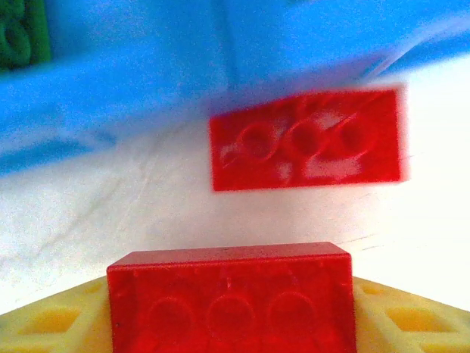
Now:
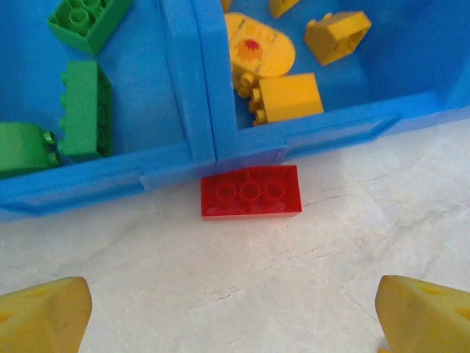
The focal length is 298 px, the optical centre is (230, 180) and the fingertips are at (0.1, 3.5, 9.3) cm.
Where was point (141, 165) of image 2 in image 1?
[57, 103]
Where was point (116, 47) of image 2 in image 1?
out of view
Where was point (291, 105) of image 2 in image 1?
out of view
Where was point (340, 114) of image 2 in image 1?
out of view
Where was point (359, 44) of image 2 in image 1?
out of view
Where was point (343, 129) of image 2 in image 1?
out of view
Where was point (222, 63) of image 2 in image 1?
out of view
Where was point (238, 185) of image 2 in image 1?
[283, 128]
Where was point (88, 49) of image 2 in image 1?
out of view
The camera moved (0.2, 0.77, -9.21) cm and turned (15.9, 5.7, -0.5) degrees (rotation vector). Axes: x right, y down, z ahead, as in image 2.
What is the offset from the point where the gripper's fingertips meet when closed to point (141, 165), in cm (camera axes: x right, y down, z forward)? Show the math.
Same point in image 1: (57, 103)
Lens distortion: small
With the camera's turn undone = (57, 103) rotated by (-15.9, -5.7, 0.5) degrees = (22, 184)
Parallax in x = 22 - 141 = -119 px
Pixels from centre = 22 - 230 = -208 px
Depth = (focal length * move right - pixels from centre * move ahead) / parallax = (298 * 0.2 - (-208) * (-9.21)) / (-119) = (59.6 - 1915.68) / (-119) = -1856.08 / (-119) = 15.6 cm
Right of the camera = (x - centre x) * depth / focal length = (141 - 230) * 15.6 / 298 = -4.7 cm
Down from the camera = (y - centre y) * depth / focal length = (165 - 180) * 15.6 / 298 = -0.8 cm
Offset = (right, down, depth) - fingertips = (-4.7, -0.8, 15.6) - (0.1, 3.5, 9.3) = (-4.8, -4.3, 6.3) cm
Between the fingers? no
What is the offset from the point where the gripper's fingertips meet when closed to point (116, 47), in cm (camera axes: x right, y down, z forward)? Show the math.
Same point in image 1: out of view, so can't triangulate
Depth: about 22.9 cm
Right of the camera: about -8.9 cm
Down from the camera: about -10.3 cm
Offset = (right, down, depth) - fingertips = (-8.9, -10.3, 22.9) - (0.1, 3.5, 9.3) = (-9.0, -13.8, 13.6) cm
Between the fingers? no
